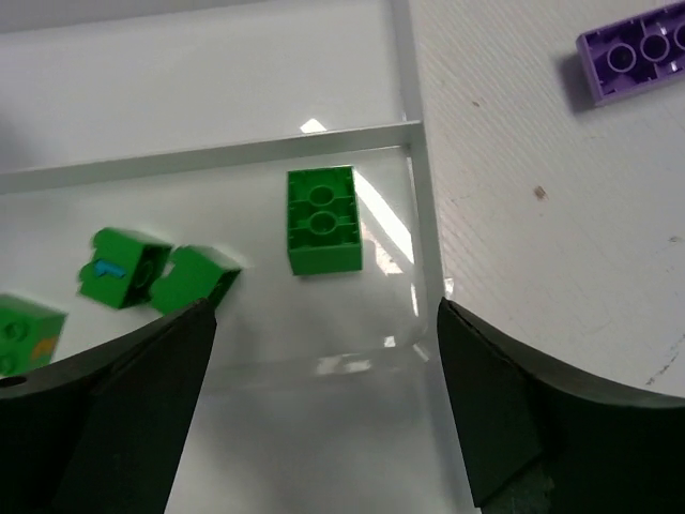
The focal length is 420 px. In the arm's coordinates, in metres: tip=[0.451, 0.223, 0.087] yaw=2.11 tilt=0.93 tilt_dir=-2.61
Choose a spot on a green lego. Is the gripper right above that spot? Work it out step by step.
Green lego: at (324, 241)
Spot straight below the gripper: (328, 302)
Gap right in the picture ≈ -0.001 m
Gap up in the picture ≈ 0.027 m
Picture right, in the arm's axes = (cos(yaw), sin(yaw)) = (cos(2.11), sin(2.11)) = (-0.513, 0.858)
Picture up, in the arm's axes = (-sin(yaw), cos(yaw)) = (-0.858, -0.513)
Move = gap right × picture right + gap up × picture up = -0.001 × (-0.513, 0.858) + 0.027 × (-0.858, -0.513) = (-0.023, -0.015) m
Goal = tip + move = (0.451, 0.223) + (-0.023, -0.015) = (0.428, 0.208) m
Length of the move = √((-0.023)² + (-0.015)²) = 0.027 m
Lined up (within 0.02 m)? 0.027 ≥ 0.02, so no
